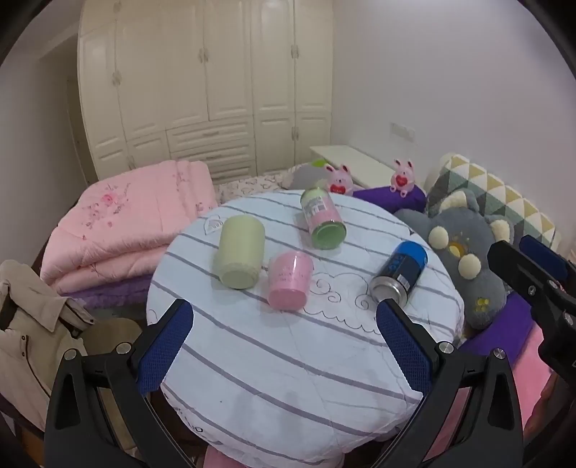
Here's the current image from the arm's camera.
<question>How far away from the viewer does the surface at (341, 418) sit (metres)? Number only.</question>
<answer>0.182</answer>
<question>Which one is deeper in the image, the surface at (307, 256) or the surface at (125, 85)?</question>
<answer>surface at (125, 85)</answer>
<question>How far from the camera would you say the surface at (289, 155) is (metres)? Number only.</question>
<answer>2.138</answer>
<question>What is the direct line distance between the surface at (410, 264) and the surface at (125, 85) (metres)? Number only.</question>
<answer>2.204</answer>
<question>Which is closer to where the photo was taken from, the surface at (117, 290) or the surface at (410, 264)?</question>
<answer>surface at (410, 264)</answer>
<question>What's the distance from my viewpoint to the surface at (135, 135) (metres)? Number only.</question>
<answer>1.489</answer>
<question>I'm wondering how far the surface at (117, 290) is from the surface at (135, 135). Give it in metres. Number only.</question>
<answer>1.459</answer>
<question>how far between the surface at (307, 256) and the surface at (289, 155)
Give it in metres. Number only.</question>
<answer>2.007</answer>
